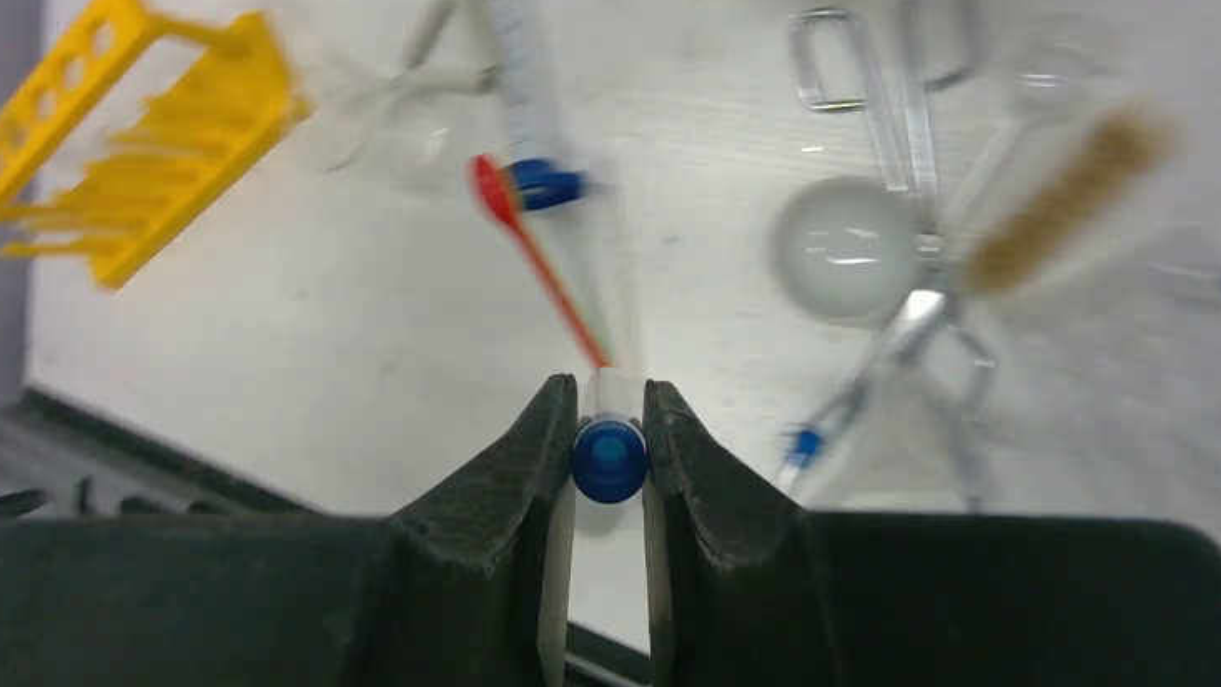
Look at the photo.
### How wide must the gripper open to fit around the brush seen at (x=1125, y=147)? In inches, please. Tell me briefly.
Width-wise, the brush seen at (x=1125, y=147) comes in at 0.9 inches.

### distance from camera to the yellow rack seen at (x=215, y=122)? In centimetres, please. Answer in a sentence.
The distance between the lens and the yellow rack seen at (x=215, y=122) is 47.1 centimetres.

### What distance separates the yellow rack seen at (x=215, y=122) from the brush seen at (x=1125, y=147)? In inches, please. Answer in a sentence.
In the real scene, the yellow rack seen at (x=215, y=122) and the brush seen at (x=1125, y=147) are separated by 20.1 inches, point to point.

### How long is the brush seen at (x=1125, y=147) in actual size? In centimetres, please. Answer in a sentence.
Judging from the image, the brush seen at (x=1125, y=147) is about 9.8 centimetres long.

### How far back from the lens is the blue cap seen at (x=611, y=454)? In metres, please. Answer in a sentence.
The distance between the lens and the blue cap seen at (x=611, y=454) is 0.115 metres.

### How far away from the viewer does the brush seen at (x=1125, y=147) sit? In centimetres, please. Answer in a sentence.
In camera coordinates, the brush seen at (x=1125, y=147) has a depth of 29.3 centimetres.

